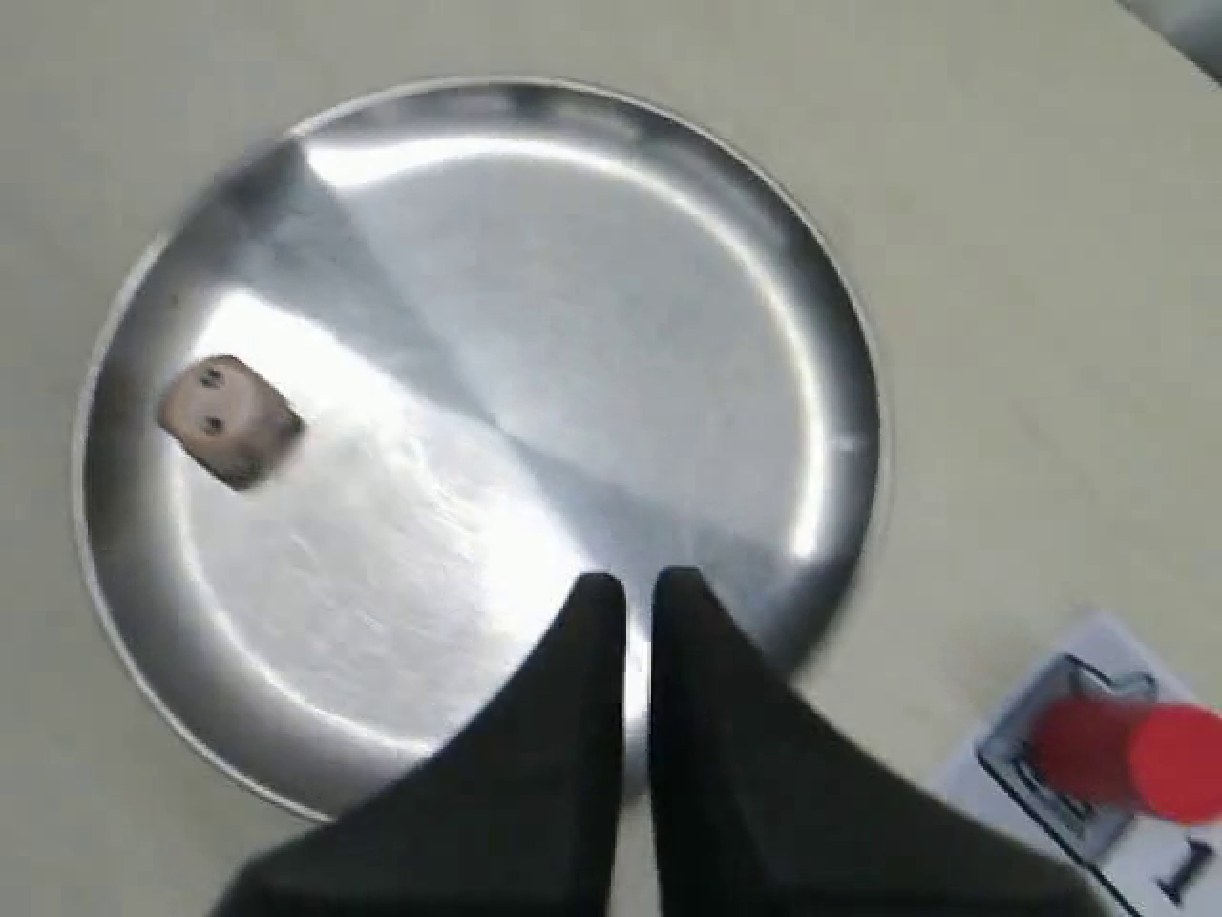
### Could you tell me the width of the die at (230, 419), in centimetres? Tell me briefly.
Edge to edge, the die at (230, 419) spans 4.2 cm.

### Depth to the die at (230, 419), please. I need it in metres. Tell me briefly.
The camera is separated from the die at (230, 419) by 0.287 m.

